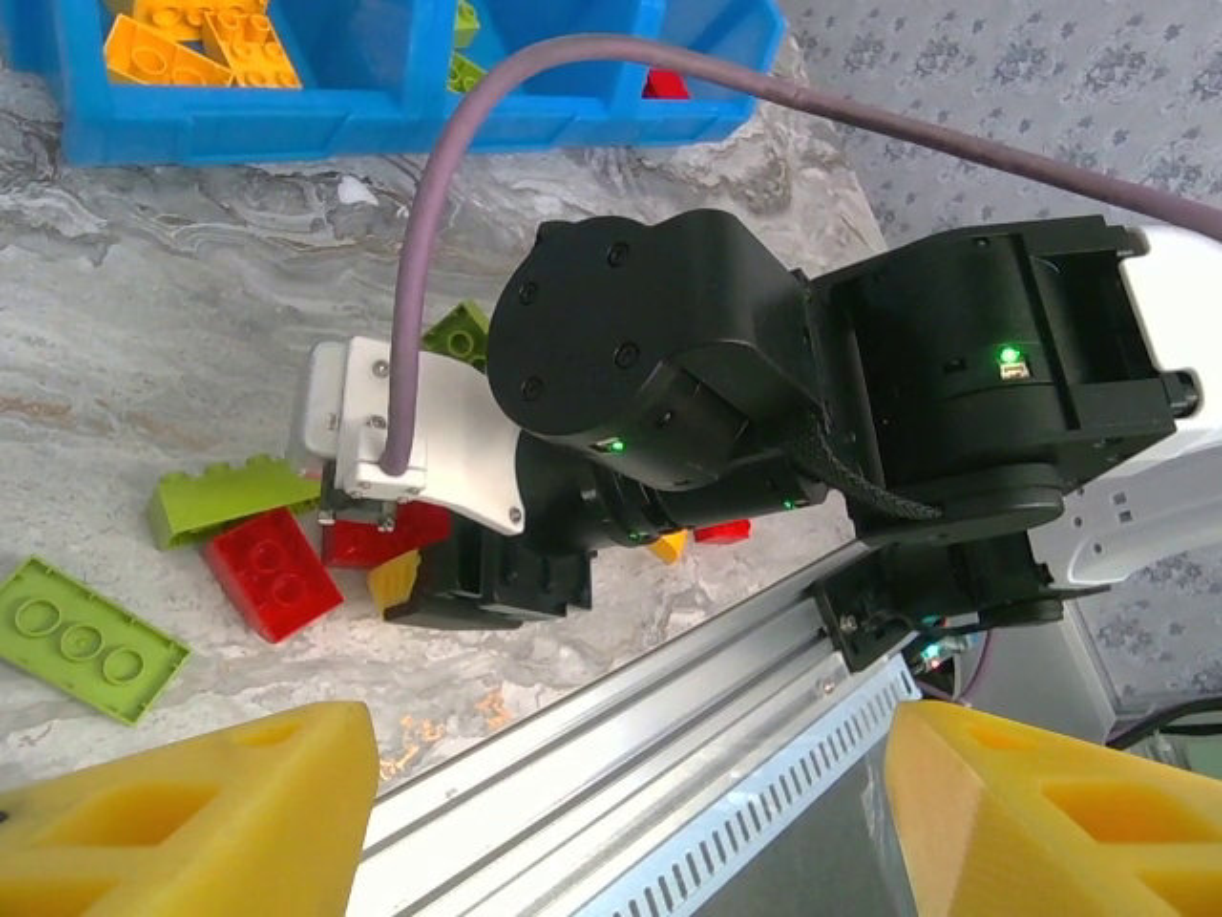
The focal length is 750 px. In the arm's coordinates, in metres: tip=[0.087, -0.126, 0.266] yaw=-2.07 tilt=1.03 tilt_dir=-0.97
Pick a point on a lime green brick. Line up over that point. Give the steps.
Lime green brick: pixel (65, 635)
Going straight down, the gripper lands at: (217, 776)
Offset right in the picture ~ -0.061 m
Offset up in the picture ~ 0.044 m
Picture right, in the arm's axes = (cos(yaw), sin(yaw)) = (cos(-2.07), sin(-2.07)) = (-0.479, -0.878)
Picture up, in the arm's axes = (-sin(yaw), cos(yaw)) = (0.878, -0.479)
Move = offset right * picture right + offset up * picture up = -0.061 * (-0.479, -0.878) + 0.044 * (0.878, -0.479) = (0.068, 0.032) m
New position = tip + move = (0.087, -0.126) + (0.068, 0.032) = (0.155, -0.094) m
Distance to move = sqrt(0.068**2 + 0.032**2) = 0.075 m
Lined up before the move (within 0.02 m)? 0.075 >= 0.02, so no
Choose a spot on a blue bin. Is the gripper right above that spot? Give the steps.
Blue bin: pixel (371, 58)
Going straight down, the gripper lands at: (217, 776)
Offset right in the picture ~ -0.009 m, ignoring height (the point only appears right of the landing spot because of the viewpoint)
Offset up in the picture ~ 0.329 m
Picture right, in the arm's axes = (cos(yaw), sin(yaw)) = (cos(-2.07), sin(-2.07)) = (-0.479, -0.878)
Picture up, in the arm's axes = (-sin(yaw), cos(yaw)) = (0.878, -0.479)
Move = offset right * picture right + offset up * picture up = -0.009 * (-0.479, -0.878) + 0.329 * (0.878, -0.479) = (0.293, -0.150) m
New position = tip + move = (0.087, -0.126) + (0.293, -0.150) = (0.380, -0.276) m
Distance to move = sqrt(0.293**2 + (-0.150)**2) = 0.329 m
Lined up (within 0.02 m)? 0.329 >= 0.02, so no
